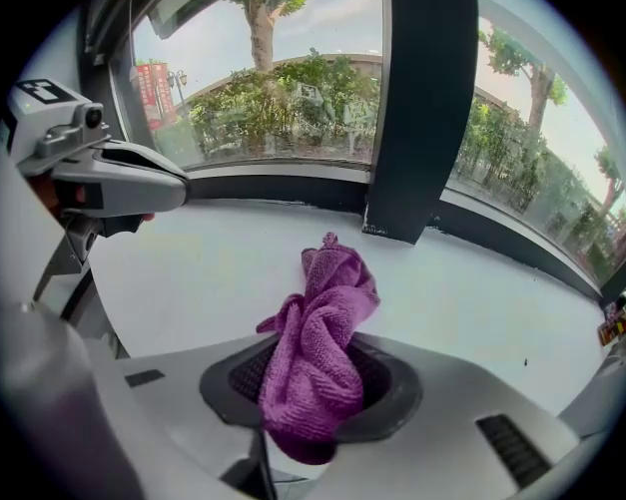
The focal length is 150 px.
- point (x=336, y=145) camera range: 240 mm
- the purple cloth @ (x=321, y=343) z distance from camera: 73 mm
- depth of the white sill @ (x=194, y=269): 166 mm
